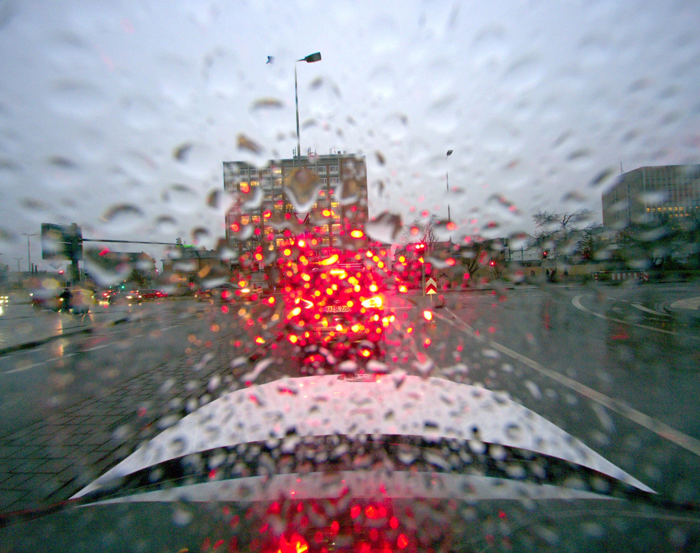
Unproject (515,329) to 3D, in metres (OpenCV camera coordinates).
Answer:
(4.32, 1.45, 7.03)

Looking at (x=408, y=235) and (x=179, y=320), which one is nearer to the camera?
(x=408, y=235)

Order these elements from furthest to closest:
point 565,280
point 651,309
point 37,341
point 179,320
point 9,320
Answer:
point 179,320 → point 565,280 → point 9,320 → point 651,309 → point 37,341

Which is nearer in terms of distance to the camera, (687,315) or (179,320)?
(687,315)

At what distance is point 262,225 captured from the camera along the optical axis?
1233cm

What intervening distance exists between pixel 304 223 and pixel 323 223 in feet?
3.04

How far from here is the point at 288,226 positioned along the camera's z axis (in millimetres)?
12608

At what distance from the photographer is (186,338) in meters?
7.06

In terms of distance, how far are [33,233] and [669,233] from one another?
388ft

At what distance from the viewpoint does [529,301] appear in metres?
12.7

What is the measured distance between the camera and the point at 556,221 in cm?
4569

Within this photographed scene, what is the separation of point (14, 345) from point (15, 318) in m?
14.8

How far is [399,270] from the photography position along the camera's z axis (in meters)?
12.7

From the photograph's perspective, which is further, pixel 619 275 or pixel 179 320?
pixel 179 320

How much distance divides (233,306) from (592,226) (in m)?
53.3

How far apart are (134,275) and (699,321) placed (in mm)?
81299

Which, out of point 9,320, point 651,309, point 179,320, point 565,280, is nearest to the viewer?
point 651,309

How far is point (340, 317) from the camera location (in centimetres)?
479

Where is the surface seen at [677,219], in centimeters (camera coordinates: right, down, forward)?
(5420, -918, 4404)

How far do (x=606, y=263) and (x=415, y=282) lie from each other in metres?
64.5

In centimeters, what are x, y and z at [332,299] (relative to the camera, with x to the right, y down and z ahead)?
(-42, 44, 485)

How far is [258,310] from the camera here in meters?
28.6

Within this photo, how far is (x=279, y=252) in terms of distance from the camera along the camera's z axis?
1263 cm
